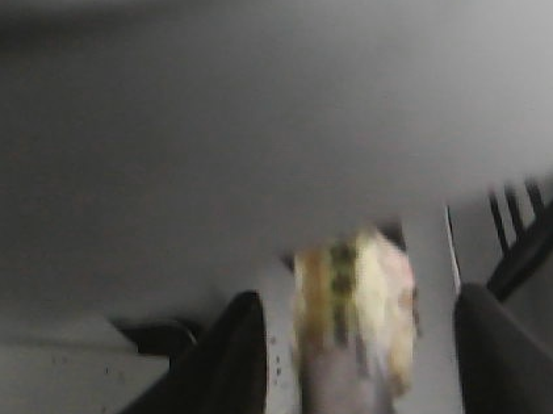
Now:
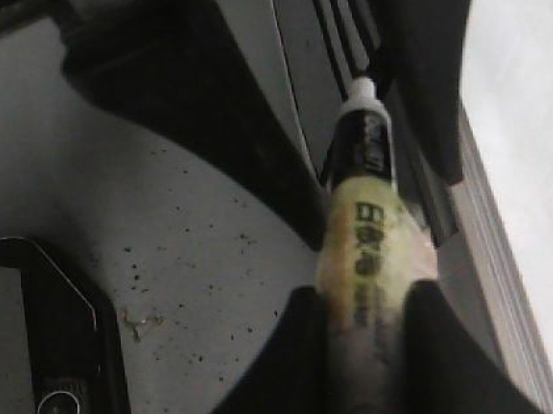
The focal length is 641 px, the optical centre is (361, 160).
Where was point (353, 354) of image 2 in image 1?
moved
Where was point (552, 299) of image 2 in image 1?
out of view
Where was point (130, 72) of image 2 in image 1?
moved
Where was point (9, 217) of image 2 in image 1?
[171, 295]
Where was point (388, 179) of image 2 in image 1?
moved
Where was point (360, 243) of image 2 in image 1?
moved
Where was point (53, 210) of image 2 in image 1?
[210, 292]
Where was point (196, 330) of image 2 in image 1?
out of view
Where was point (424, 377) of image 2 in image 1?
on the gripper
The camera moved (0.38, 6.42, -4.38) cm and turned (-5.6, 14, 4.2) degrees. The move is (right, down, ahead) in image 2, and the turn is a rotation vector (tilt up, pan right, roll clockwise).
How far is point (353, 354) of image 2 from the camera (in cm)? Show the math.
In image 1: it moved, so can't triangulate
Depth by eye ≈ 10.0 cm
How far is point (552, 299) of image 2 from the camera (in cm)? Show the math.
In image 1: out of view, so can't triangulate
Depth by eye ≈ 26.2 cm
